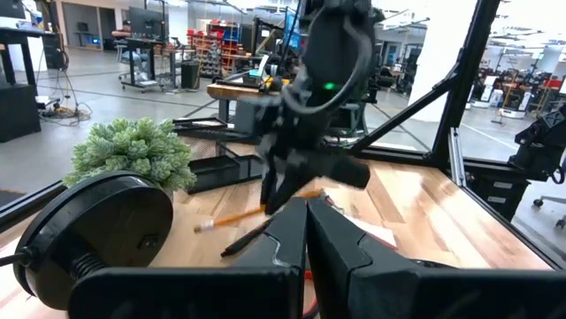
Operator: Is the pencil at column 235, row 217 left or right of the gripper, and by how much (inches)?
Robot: 3.3 inches to the left
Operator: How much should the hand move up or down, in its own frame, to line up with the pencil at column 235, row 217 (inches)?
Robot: 6.5 inches down
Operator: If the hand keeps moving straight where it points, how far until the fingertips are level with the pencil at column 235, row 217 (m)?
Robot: 0.270 metres
